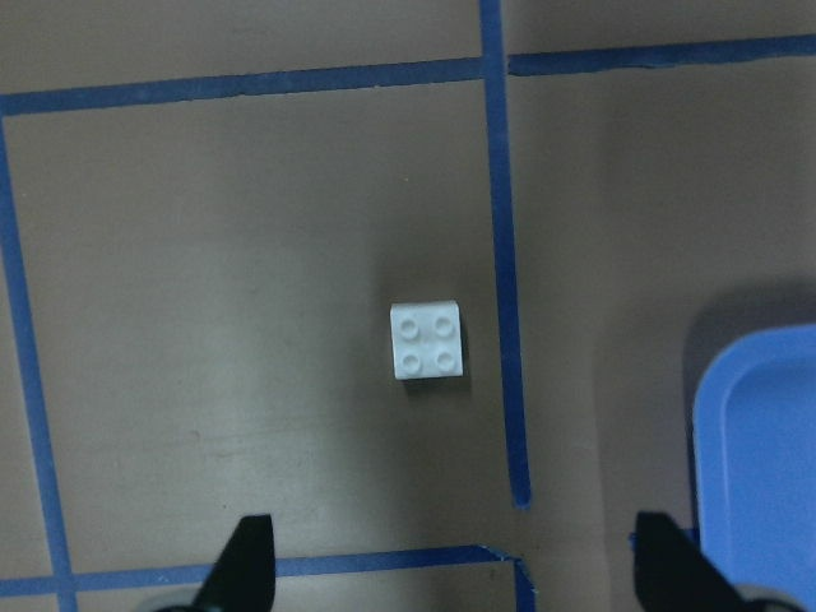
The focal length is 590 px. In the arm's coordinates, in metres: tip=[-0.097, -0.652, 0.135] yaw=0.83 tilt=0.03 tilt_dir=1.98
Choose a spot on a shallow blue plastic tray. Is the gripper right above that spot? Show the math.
Shallow blue plastic tray: at (755, 407)
Where the gripper would land: (434, 397)
Error right in the image ≈ 0.161 m
Error up in the image ≈ -0.007 m
Image right, in the arm's axes = (cos(yaw), sin(yaw)) = (cos(0.83), sin(0.83)) = (0.675, 0.738)
Image up, in the arm's axes = (-sin(yaw), cos(yaw)) = (-0.738, 0.675)
Move = error right × image right + error up × image up = 0.161 × (0.675, 0.738) + (-0.007) × (-0.738, 0.675) = (0.114, 0.114) m
New position = tip + move = (-0.097, -0.652) + (0.114, 0.114) = (0.017, -0.538) m
Length of the move = √(0.114² + 0.114²) = 0.161 m
Lined up (within 0.02 m)? 0.161 ≥ 0.02, so no
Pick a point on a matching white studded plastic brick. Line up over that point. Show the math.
Matching white studded plastic brick: at (426, 330)
Where the gripper would land: (434, 397)
Error right in the image ≈ -0.004 m
Error up in the image ≈ 0.037 m
Image right, in the arm's axes = (cos(yaw), sin(yaw)) = (cos(0.83), sin(0.83)) = (0.675, 0.738)
Image up, in the arm's axes = (-sin(yaw), cos(yaw)) = (-0.738, 0.675)
Move = error right × image right + error up × image up = -0.004 × (0.675, 0.738) + 0.037 × (-0.738, 0.675) = (-0.030, 0.022) m
New position = tip + move = (-0.097, -0.652) + (-0.030, 0.022) = (-0.127, -0.630) m
Length of the move = √((-0.030)² + 0.022²) = 0.037 m
Lined up before the move (within 0.02 m)? 0.037 ≥ 0.02, so no
